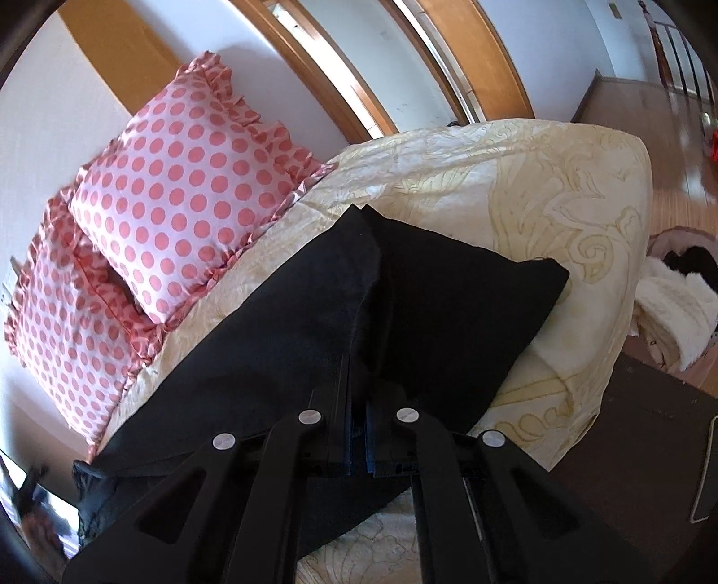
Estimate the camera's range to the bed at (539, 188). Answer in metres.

0.134

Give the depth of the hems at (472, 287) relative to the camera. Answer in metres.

0.116

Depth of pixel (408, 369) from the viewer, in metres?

0.111

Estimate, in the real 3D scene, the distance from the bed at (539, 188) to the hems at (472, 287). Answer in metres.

0.088

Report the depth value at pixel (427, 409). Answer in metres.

0.094

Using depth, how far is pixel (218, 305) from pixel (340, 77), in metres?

2.280

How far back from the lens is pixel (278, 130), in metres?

0.434

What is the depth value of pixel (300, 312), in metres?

0.170

